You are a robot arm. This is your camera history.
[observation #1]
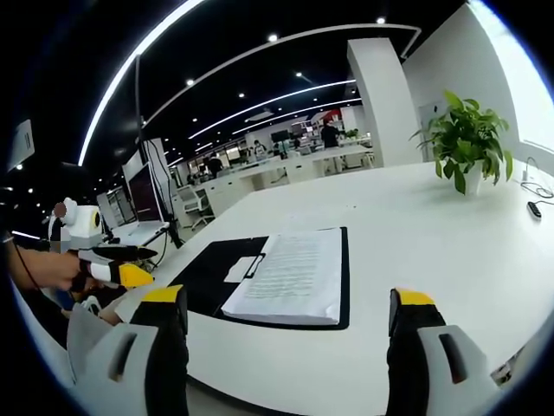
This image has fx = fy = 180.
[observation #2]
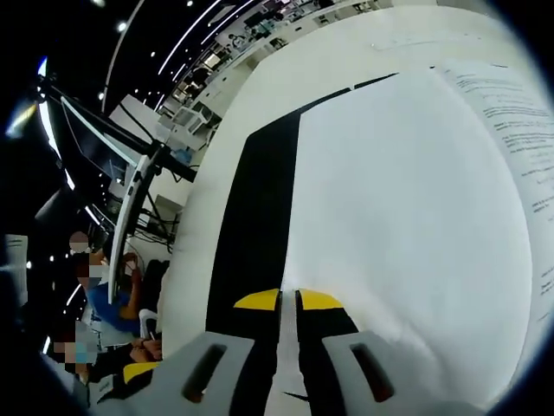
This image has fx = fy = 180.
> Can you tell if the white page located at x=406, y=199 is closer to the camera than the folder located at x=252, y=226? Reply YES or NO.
YES
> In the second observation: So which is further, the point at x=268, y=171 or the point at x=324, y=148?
the point at x=268, y=171
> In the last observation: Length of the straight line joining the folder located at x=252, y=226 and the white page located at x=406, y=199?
about 0.14 m
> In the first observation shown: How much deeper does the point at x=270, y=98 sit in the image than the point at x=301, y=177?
about 2.08 m
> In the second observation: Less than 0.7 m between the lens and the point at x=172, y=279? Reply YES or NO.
YES
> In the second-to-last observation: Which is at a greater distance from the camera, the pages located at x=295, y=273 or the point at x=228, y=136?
the point at x=228, y=136
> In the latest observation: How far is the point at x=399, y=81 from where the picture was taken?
about 0.13 m
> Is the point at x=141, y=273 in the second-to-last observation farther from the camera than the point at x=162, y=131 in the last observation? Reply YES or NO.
NO
